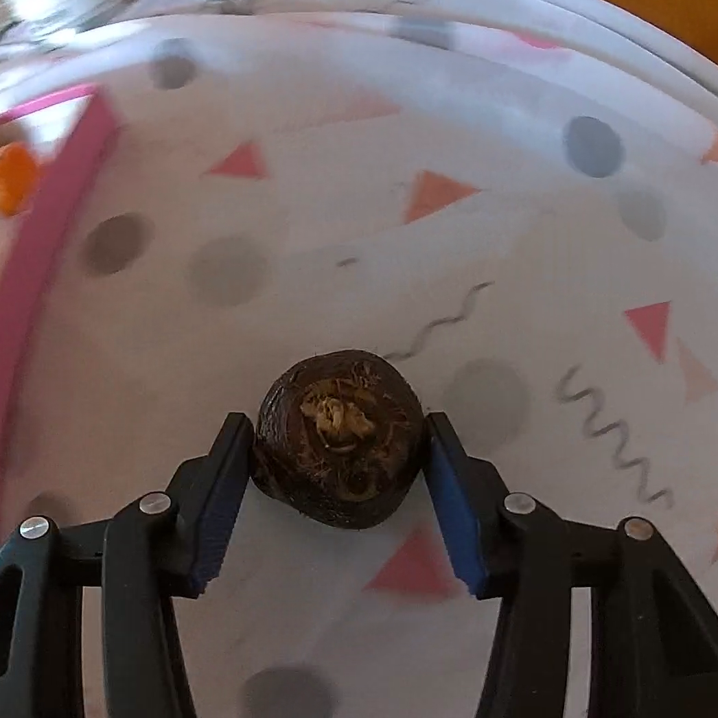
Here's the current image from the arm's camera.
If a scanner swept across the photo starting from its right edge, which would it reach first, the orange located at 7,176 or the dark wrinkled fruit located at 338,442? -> the dark wrinkled fruit
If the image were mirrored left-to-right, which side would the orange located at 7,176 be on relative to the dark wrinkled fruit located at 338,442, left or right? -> right
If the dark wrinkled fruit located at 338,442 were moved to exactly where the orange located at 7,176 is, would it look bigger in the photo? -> no
